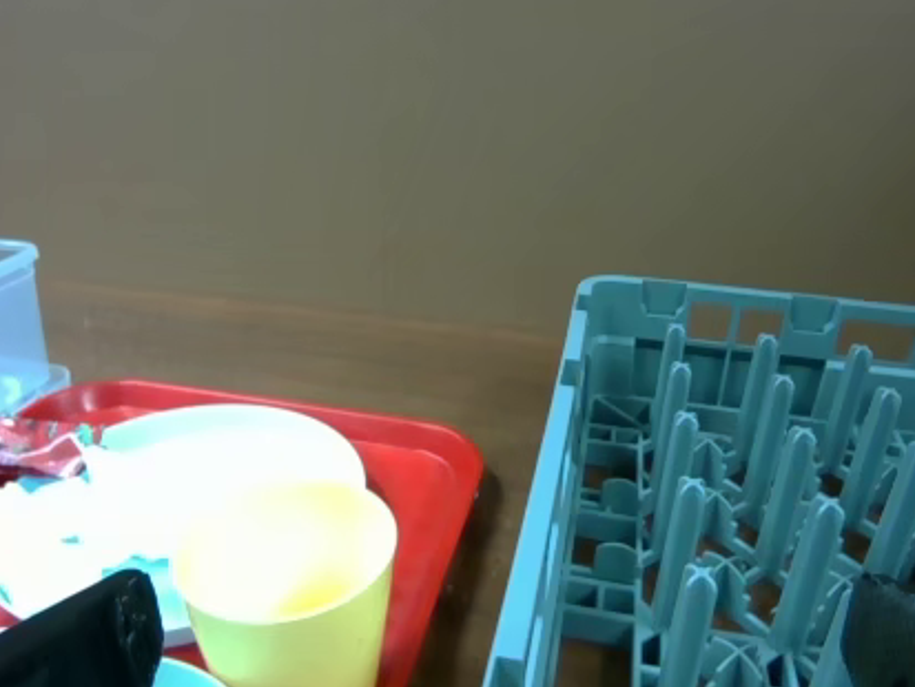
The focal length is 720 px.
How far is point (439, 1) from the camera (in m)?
0.541
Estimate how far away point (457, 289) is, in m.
0.635
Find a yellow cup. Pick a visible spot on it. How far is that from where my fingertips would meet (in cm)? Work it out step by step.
Where the fingertips would meet: at (501, 608), depth ~ 9.5 cm
Yellow cup: at (280, 566), depth ~ 28.8 cm
Forward = object depth - fingertip depth = 28.8 - 9.5 = 19.3 cm
Right of the fingertips ~ -8.9 cm
Down from the fingertips ~ 5.5 cm
Distance = sqrt(forward**2 + right**2 + down**2) = sqrt(19.3**2 + (-8.9)**2 + 5.5**2) = 22.0 cm
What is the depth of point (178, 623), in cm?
30.8
